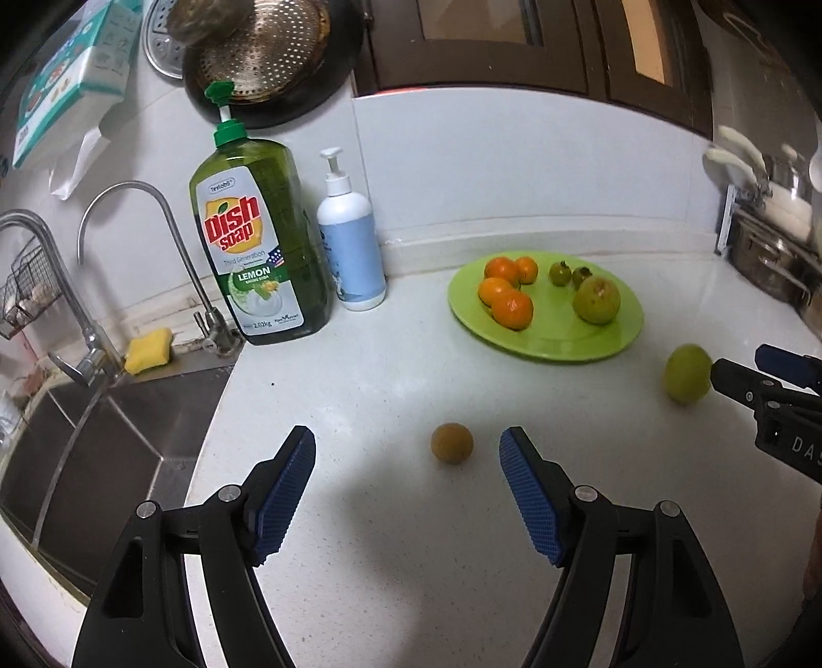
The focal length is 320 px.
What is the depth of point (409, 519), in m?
0.17
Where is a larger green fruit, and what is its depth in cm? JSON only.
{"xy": [596, 299], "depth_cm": 25.8}
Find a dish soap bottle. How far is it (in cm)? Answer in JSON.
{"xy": [259, 247], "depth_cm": 26.4}
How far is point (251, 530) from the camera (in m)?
0.06
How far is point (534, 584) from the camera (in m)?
0.13
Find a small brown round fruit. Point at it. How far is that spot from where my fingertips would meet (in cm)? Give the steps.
Where the fingertips would meet: at (406, 431), depth ≈ 13.1 cm
Small brown round fruit: at (452, 443), depth ≈ 18.9 cm
Forward = object depth - fingertip depth = 18.9 - 13.1 = 5.8 cm
Right of the fingertips ≈ 2.9 cm
Down from the fingertips ≈ 2.4 cm
Total distance = √(forward² + right² + down²) = √(5.8² + 2.9² + 2.4²) = 6.9 cm
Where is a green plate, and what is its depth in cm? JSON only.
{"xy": [560, 345], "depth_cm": 26.0}
